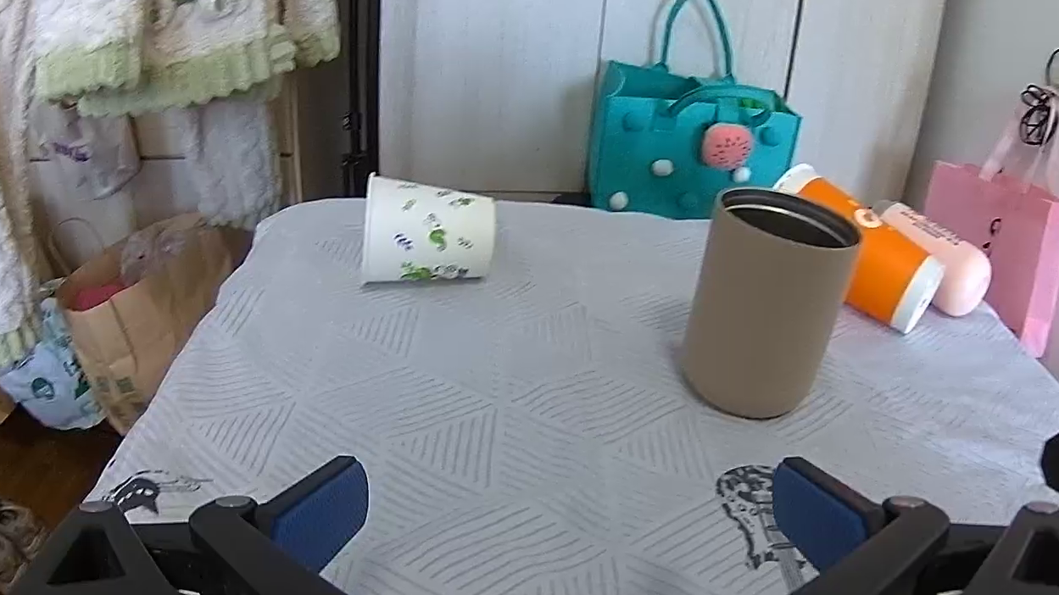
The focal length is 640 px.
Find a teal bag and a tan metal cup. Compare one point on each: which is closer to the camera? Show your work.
Teal bag: pixel (651, 114), depth: about 82.0 cm
Tan metal cup: pixel (778, 259), depth: about 26.5 cm
Depths: 26.5 < 82.0
Closer to the camera: tan metal cup
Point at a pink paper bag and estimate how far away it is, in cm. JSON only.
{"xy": [1014, 218], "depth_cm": 80.9}
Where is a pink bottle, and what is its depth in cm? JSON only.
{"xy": [967, 275], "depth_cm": 42.1}
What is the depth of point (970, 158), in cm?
100.4
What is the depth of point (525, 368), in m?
0.334
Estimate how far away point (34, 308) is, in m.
0.632
